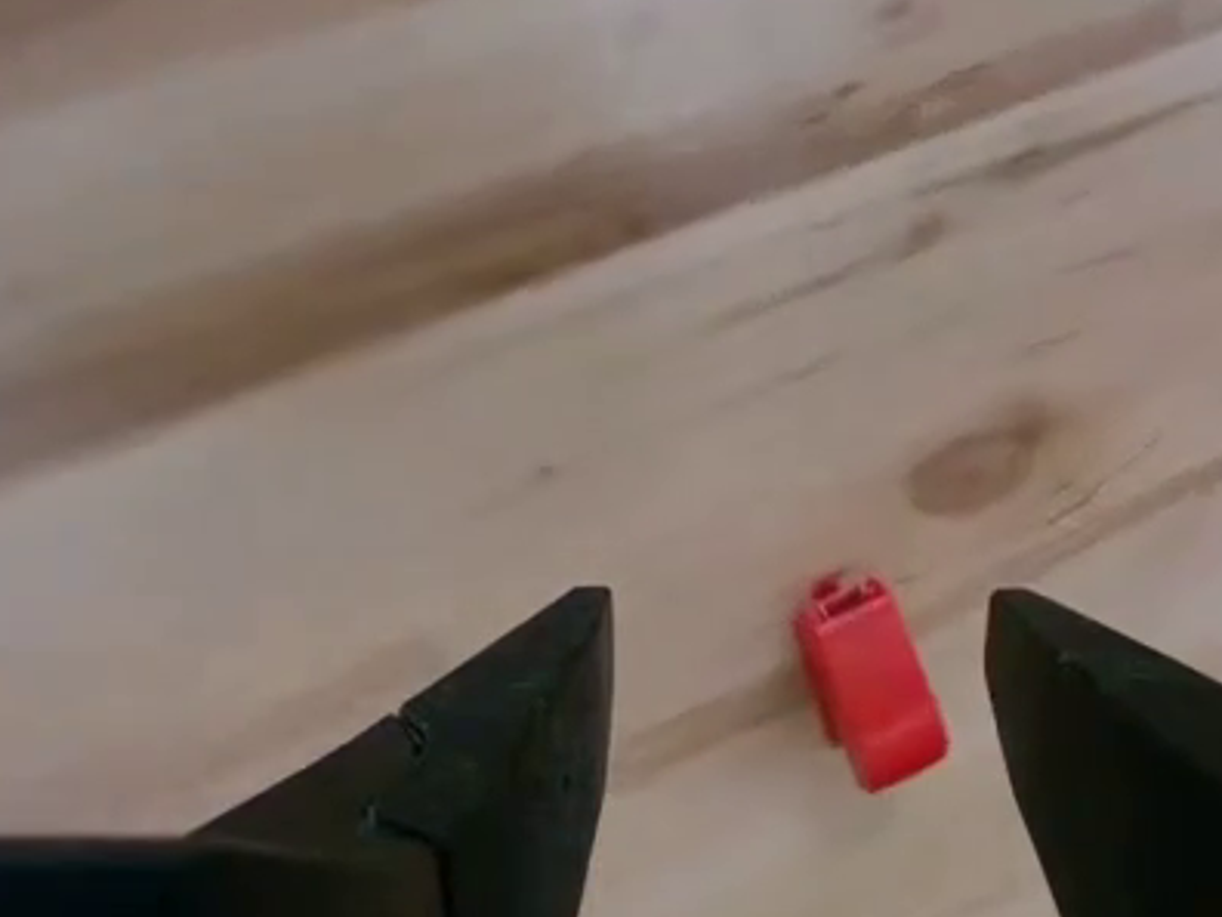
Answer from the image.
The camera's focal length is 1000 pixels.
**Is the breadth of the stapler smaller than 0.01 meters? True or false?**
False.

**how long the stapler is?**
Approximately 0.041 meters.

